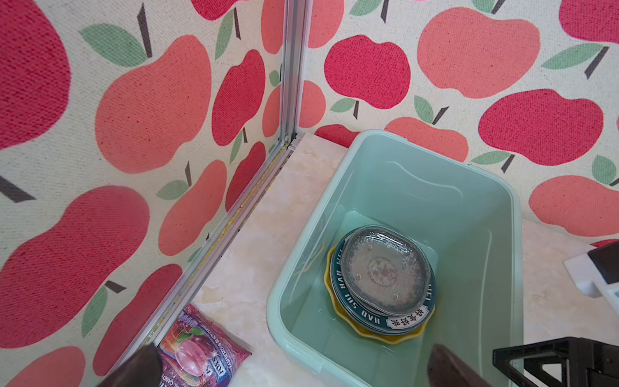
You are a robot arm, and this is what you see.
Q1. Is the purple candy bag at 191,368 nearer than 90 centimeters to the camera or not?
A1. yes

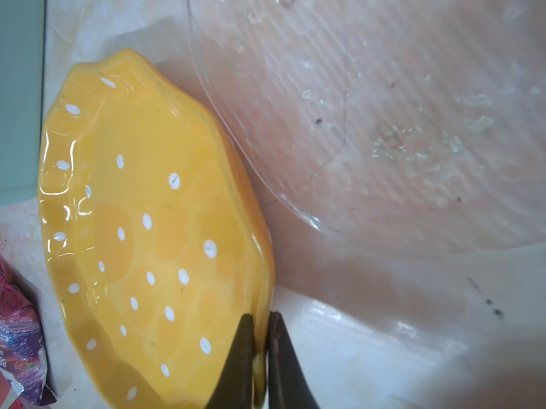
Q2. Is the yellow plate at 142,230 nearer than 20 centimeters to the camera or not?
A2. yes

